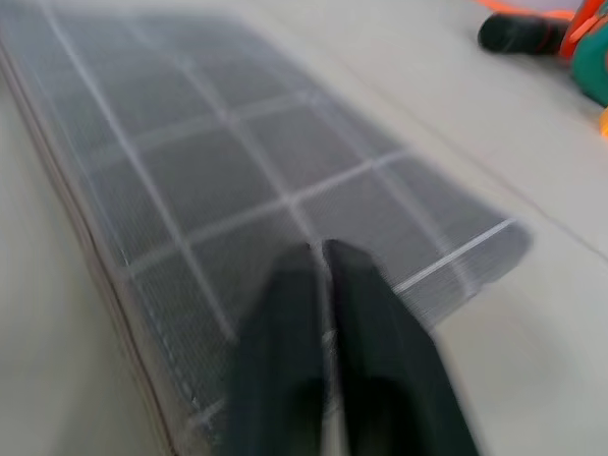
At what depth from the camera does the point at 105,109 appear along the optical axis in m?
0.148

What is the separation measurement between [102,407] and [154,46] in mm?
164

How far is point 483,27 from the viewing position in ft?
1.230

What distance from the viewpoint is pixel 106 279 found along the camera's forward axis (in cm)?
10.2

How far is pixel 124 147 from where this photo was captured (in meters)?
0.134

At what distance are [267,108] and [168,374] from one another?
0.112m

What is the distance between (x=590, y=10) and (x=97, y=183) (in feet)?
1.387

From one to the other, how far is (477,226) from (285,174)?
0.067m

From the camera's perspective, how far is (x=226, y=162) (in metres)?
0.133

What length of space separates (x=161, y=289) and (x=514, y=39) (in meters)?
0.392

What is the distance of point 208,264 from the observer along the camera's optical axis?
0.103 meters

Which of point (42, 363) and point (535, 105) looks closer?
point (42, 363)

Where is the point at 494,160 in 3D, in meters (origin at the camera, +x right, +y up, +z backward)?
(0.108, 0.039, -0.229)

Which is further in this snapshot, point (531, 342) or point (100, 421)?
point (531, 342)

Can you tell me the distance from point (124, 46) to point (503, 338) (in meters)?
0.201

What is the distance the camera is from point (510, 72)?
1.126 feet

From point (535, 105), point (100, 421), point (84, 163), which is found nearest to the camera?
point (100, 421)

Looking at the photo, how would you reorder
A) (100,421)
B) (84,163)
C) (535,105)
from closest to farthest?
(100,421) < (84,163) < (535,105)

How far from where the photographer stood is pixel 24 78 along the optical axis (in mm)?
156

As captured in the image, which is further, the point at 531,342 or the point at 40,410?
the point at 531,342

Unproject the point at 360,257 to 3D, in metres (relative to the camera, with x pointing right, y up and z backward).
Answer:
(0.011, -0.006, -0.081)

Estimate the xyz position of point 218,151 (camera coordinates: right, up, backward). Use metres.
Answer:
(-0.029, 0.026, -0.137)

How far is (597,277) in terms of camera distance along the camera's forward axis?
0.170 meters
